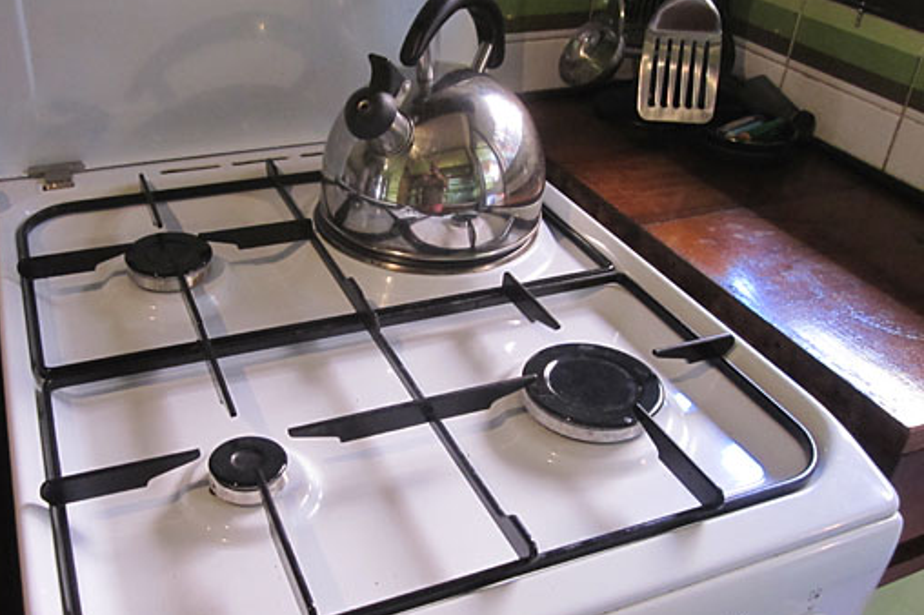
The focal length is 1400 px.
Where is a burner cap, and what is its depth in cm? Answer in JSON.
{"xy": [590, 392], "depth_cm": 87.6}
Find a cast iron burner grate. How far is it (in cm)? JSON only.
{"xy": [351, 423], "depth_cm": 83.1}
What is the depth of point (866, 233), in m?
1.061
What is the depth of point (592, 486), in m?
0.830
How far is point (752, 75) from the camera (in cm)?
127.6
